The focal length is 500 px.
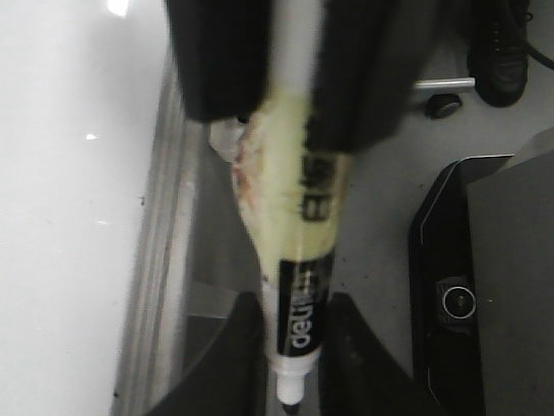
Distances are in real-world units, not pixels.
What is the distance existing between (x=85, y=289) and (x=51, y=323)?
0.045 feet

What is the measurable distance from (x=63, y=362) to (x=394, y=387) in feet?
0.382

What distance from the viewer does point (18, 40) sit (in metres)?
0.171

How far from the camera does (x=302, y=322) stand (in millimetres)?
98

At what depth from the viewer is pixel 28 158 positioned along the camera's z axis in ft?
0.542

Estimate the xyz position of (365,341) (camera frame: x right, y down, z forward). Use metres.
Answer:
(0.016, 0.023, 0.089)

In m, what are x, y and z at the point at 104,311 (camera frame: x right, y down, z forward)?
(-0.055, 0.033, 0.165)

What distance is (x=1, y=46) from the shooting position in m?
0.168

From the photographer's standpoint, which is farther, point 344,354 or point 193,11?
point 344,354

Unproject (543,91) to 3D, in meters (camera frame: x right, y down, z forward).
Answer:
(0.537, -0.236, 0.993)

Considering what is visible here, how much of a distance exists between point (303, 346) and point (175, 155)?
10.4 cm

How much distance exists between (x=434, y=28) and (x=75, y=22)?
153mm

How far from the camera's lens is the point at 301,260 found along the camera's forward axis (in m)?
0.088

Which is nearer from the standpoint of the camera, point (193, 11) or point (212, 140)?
point (193, 11)

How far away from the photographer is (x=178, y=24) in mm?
68

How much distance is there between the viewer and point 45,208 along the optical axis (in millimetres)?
164

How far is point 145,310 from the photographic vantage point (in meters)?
0.169

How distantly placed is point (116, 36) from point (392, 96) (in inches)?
5.81

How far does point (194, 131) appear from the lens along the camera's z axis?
0.617 ft

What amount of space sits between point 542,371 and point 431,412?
0.623m

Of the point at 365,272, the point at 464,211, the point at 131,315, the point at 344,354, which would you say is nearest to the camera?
the point at 344,354

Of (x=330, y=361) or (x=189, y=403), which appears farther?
(x=330, y=361)

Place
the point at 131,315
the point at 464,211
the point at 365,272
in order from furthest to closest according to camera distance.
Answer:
the point at 365,272 > the point at 464,211 > the point at 131,315
